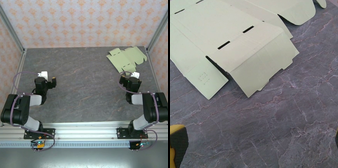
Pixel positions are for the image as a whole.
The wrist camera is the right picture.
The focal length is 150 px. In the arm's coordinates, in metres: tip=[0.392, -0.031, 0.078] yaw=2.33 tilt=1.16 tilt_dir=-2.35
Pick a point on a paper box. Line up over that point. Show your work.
Paper box: pixel (229, 37)
Going straight down, the gripper lands at: (266, 154)
Error right in the picture ≈ -0.049 m
Error up in the picture ≈ 0.147 m
Picture right, in the arm's axes = (cos(yaw), sin(yaw)) = (cos(2.33), sin(2.33)) = (-0.688, 0.725)
Picture up, in the arm's axes = (-sin(yaw), cos(yaw)) = (-0.725, -0.688)
Move = error right × picture right + error up × picture up = -0.049 × (-0.688, 0.725) + 0.147 × (-0.725, -0.688) = (-0.073, -0.137) m
Goal = tip + move = (0.392, -0.031) + (-0.073, -0.137) = (0.319, -0.168) m
Length of the move = √((-0.073)² + (-0.137)²) = 0.155 m
Lined up to begin with (within 0.02 m)? 0.155 ≥ 0.02, so no
